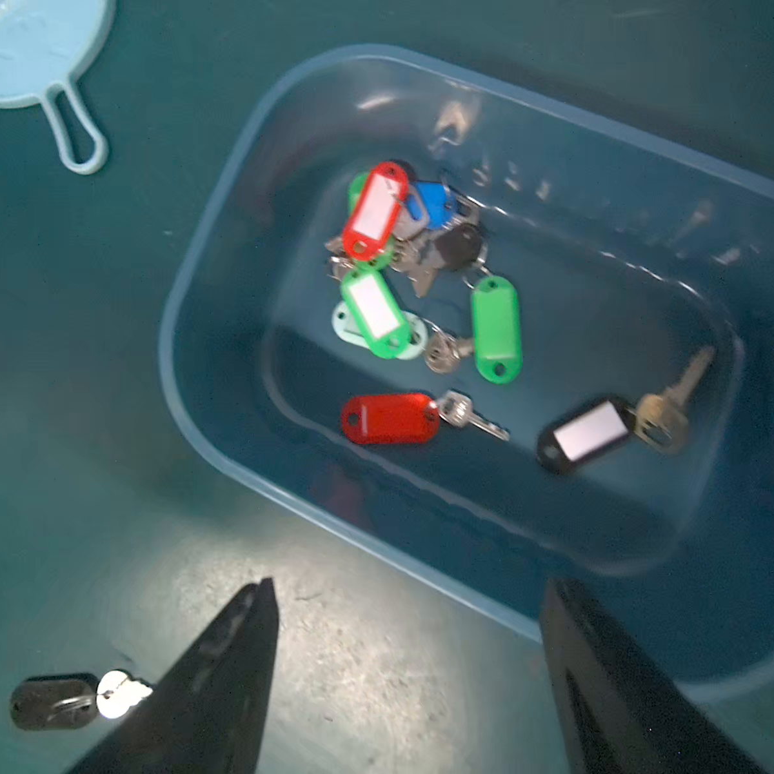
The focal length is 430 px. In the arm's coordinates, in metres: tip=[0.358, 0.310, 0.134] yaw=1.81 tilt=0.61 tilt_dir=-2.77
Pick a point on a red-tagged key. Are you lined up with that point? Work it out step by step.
Red-tagged key: pixel (380, 417)
Spot straight below the gripper: (426, 565)
Offset right in the picture ≈ -0.024 m
Offset up in the picture ≈ 0.048 m
Picture right, in the arm's axes = (cos(yaw), sin(yaw)) = (cos(1.81), sin(1.81)) = (-0.237, 0.972)
Picture up, in the arm's axes = (-sin(yaw), cos(yaw)) = (-0.972, -0.237)
Move = offset right × picture right + offset up × picture up = -0.024 × (-0.237, 0.972) + 0.048 × (-0.972, -0.237) = (-0.041, -0.035) m
New position = tip + move = (0.358, 0.310) + (-0.041, -0.035) = (0.317, 0.275) m
Distance to move = √((-0.041)² + (-0.035)²) = 0.054 m
Lined up (within 0.02 m)? 0.054 ≥ 0.02, so no
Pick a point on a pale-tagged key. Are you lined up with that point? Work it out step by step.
Pale-tagged key: pixel (659, 409)
Spot straight below the gripper: (426, 565)
Offset right in the picture ≈ 0.109 m
Offset up in the picture ≈ 0.053 m
Picture right, in the arm's axes = (cos(yaw), sin(yaw)) = (cos(1.81), sin(1.81)) = (-0.237, 0.972)
Picture up, in the arm's axes = (-sin(yaw), cos(yaw)) = (-0.972, -0.237)
Move = offset right × picture right + offset up × picture up = 0.109 × (-0.237, 0.972) + 0.053 × (-0.972, -0.237) = (-0.077, 0.093) m
New position = tip + move = (0.358, 0.310) + (-0.077, 0.093) = (0.281, 0.403) m
Distance to move = √((-0.077)² + 0.093²) = 0.121 m
Lined up (within 0.02 m)? 0.121 ≥ 0.02, so no
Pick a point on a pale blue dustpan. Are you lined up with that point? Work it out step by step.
Pale blue dustpan: pixel (14, 55)
Spot straight below the gripper: (426, 565)
Offset right in the picture ≈ -0.247 m
Offset up in the picture ≈ 0.248 m
Picture right, in the arm's axes = (cos(yaw), sin(yaw)) = (cos(1.81), sin(1.81)) = (-0.237, 0.972)
Picture up, in the arm's axes = (-sin(yaw), cos(yaw)) = (-0.972, -0.237)
Move = offset right × picture right + offset up × picture up = -0.247 × (-0.237, 0.972) + 0.248 × (-0.972, -0.237) = (-0.183, -0.299) m
New position = tip + move = (0.358, 0.310) + (-0.183, -0.299) = (0.175, 0.011) m
Distance to move = √((-0.183)² + (-0.299)²) = 0.351 m
Lined up (within 0.02 m)? 0.351 ≥ 0.02, so no
